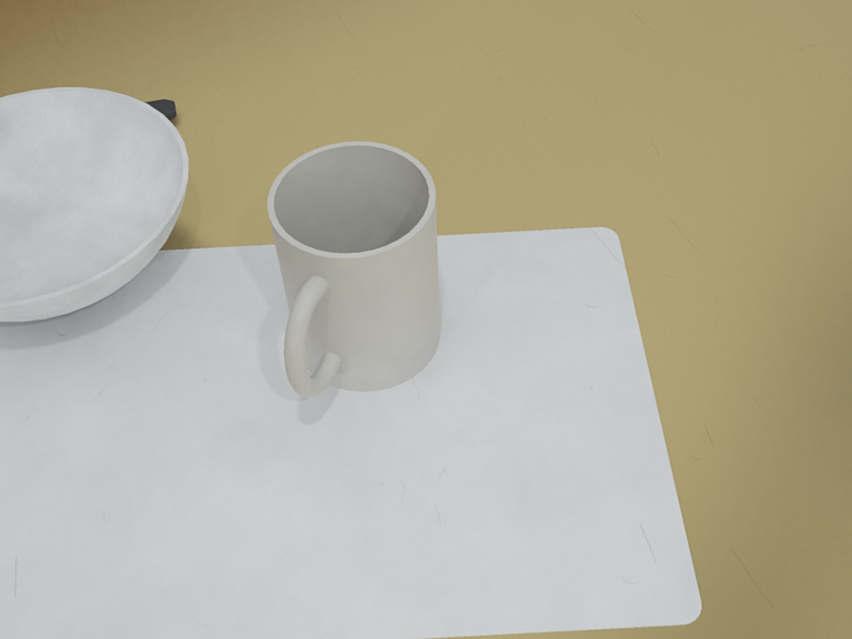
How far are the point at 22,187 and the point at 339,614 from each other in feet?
1.133

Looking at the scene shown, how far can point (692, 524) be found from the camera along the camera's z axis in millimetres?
480

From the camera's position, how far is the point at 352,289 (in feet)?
1.547

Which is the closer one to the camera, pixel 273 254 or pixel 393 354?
pixel 393 354

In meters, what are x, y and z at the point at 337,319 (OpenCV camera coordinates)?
(-0.043, 0.000, 0.489)

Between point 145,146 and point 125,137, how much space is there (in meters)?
0.017

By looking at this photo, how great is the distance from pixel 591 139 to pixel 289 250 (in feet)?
0.877

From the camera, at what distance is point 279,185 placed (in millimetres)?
489

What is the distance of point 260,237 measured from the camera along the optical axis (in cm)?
61.0

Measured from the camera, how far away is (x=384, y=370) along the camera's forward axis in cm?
52.2

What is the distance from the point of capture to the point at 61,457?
1.687ft

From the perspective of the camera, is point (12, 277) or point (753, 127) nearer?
point (12, 277)

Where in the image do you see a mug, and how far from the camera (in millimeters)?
(361,292), 473 millimeters

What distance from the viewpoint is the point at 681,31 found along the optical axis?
0.728 m

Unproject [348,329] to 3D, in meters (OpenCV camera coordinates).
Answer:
(-0.038, 0.005, 0.494)

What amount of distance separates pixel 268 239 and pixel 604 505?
10.10 inches

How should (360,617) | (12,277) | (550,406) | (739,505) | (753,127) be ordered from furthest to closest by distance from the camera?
(753,127)
(12,277)
(550,406)
(739,505)
(360,617)

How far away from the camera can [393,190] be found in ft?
1.709
